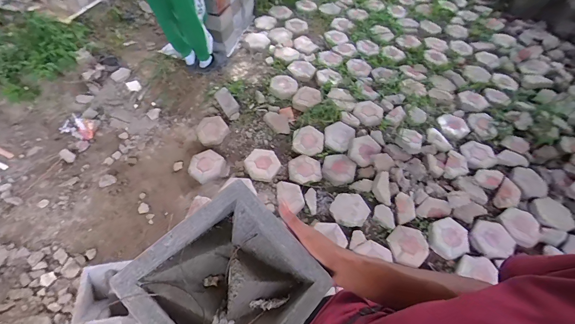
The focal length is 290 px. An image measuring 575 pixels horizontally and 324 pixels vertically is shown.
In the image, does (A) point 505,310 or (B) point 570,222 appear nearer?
(A) point 505,310

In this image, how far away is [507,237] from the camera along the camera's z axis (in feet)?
5.43

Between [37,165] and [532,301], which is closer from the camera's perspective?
[532,301]

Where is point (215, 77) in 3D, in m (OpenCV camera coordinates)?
(-0.530, -0.618, 2.114)

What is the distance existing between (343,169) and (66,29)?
7.101 ft

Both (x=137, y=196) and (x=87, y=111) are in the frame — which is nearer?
(x=137, y=196)

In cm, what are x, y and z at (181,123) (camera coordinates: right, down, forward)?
(-73.7, -27.1, 201.1)

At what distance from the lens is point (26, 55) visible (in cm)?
188.8

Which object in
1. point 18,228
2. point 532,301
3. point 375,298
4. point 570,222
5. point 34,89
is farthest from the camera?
point 34,89

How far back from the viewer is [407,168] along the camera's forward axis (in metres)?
1.86

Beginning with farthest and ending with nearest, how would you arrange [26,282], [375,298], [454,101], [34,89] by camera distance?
[454,101], [34,89], [26,282], [375,298]

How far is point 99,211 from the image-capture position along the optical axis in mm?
1664

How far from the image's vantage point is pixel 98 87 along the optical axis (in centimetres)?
206.2

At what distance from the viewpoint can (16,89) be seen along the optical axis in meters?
1.92

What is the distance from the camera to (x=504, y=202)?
6.017ft

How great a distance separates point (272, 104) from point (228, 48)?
65.6 cm

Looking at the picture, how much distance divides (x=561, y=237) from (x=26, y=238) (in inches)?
117.45

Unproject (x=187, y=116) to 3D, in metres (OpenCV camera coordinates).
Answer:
(-0.696, -0.315, 2.022)

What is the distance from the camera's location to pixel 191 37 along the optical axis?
1894 mm

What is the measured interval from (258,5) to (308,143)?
1.49 m

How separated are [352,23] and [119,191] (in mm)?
2280

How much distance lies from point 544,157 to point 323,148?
1.76m

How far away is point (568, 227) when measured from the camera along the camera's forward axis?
1744 mm
